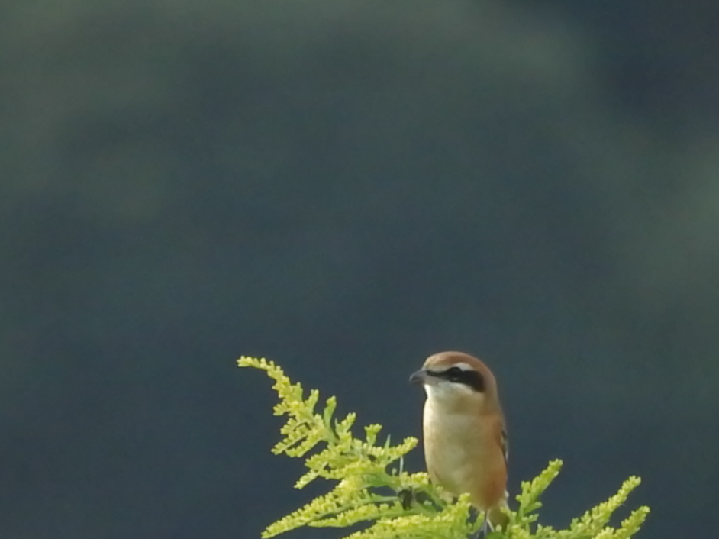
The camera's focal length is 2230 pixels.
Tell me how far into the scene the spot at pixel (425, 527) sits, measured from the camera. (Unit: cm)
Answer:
62.0
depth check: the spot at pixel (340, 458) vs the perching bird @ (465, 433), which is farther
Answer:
perching bird @ (465, 433)
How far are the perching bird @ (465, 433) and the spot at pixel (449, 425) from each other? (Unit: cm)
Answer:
1.2
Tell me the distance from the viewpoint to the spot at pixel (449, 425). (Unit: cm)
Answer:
103.0
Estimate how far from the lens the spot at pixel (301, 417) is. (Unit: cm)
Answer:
64.1
